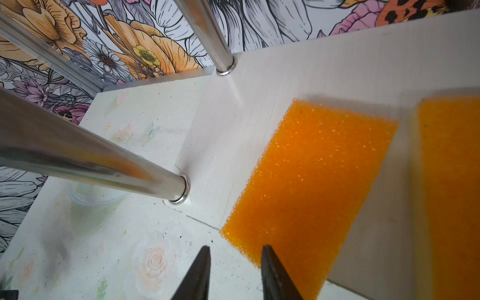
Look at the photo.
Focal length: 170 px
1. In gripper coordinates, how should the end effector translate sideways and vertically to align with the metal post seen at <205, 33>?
Left by 3.4 cm and up by 11.7 cm
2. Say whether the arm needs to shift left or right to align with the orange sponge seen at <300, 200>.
Right
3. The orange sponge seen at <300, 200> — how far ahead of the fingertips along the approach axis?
2.5 cm
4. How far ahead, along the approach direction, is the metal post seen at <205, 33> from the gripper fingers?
15.3 cm
